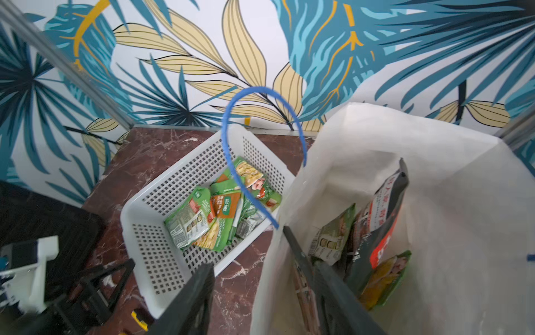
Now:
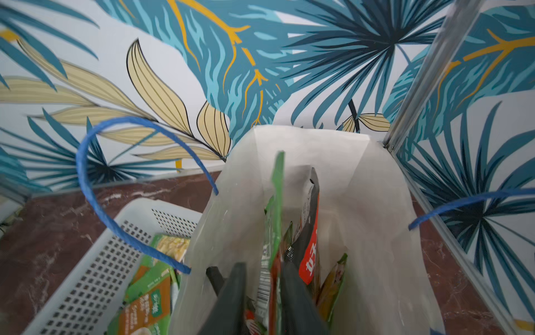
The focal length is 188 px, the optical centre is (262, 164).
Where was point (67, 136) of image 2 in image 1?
[164, 80]
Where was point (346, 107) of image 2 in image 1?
[454, 89]
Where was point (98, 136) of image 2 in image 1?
[186, 84]
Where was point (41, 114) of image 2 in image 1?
[148, 58]
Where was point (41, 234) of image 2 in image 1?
[141, 157]
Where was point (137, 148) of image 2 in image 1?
[216, 100]
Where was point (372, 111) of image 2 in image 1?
[490, 99]
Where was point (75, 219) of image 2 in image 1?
[164, 151]
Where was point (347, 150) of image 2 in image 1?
[457, 148]
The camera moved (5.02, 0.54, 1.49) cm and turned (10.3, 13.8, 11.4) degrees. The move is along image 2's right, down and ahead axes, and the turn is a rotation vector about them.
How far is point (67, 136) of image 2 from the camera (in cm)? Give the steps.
Same point in image 1: (164, 80)
Lens distortion: small, but non-square pixels can throw off triangulation
Depth ≈ 48.2 cm
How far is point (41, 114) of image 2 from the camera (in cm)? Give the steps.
Same point in image 1: (148, 58)
Lens distortion: small, but non-square pixels can throw off triangulation
Depth ≈ 43.5 cm
